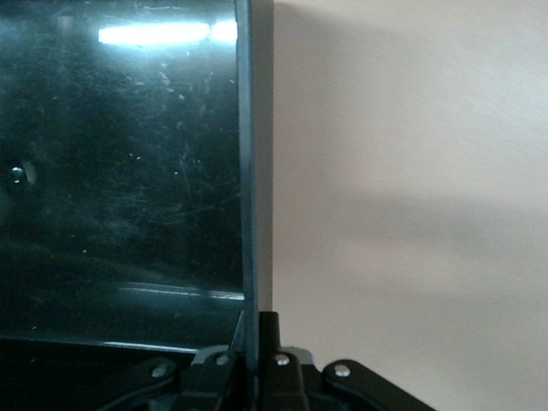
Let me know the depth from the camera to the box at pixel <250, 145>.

9.6 centimeters

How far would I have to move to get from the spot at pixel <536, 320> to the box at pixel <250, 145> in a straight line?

26.7 centimeters

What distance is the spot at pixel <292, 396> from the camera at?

9.4 centimeters

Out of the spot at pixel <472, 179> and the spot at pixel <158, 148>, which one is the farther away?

the spot at pixel <472, 179>

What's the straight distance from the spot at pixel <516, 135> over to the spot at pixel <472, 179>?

3.8 centimeters

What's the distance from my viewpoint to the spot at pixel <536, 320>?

25.1 centimeters

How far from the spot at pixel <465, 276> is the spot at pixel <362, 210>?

8.8 centimeters

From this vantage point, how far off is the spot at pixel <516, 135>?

22.3 centimeters

